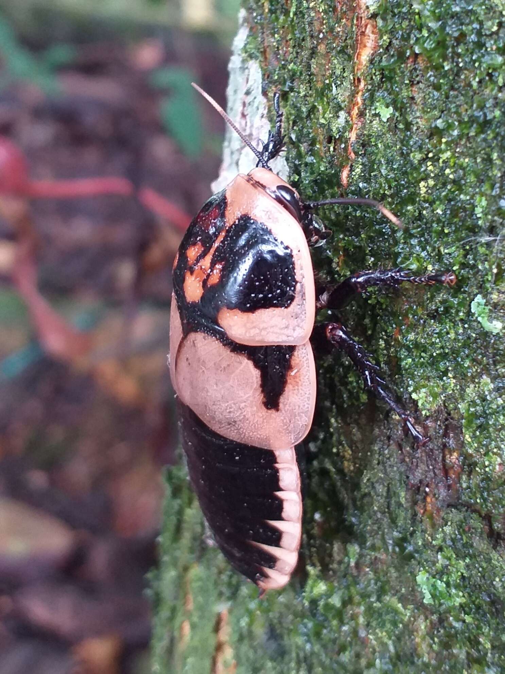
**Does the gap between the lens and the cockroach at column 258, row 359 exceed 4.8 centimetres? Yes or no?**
Yes.

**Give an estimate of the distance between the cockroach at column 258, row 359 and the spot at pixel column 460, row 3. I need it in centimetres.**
3.7 centimetres.

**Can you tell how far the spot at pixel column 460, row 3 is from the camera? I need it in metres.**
0.059 metres.

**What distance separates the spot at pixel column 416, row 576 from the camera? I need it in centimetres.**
7.1 centimetres.

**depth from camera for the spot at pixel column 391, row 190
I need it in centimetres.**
6.7 centimetres.

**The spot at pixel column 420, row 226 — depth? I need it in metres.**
0.066 metres.

